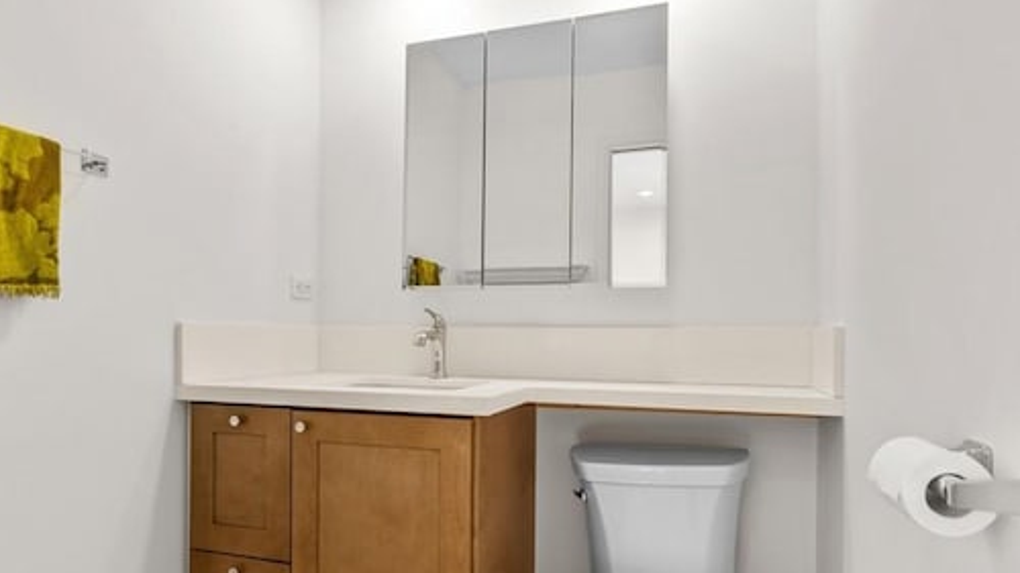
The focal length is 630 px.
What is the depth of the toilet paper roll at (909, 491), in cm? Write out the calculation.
Opposite edges: (881, 444), (990, 525)
Real size ≈ 13.8 cm
Apparent size = √((990 − 881)² + (525 − 444)²) = 136 px
Distance from the camera = focal length × real size ÷ apparent size = 630 × 13.8 ÷ 136 = 63.9 cm
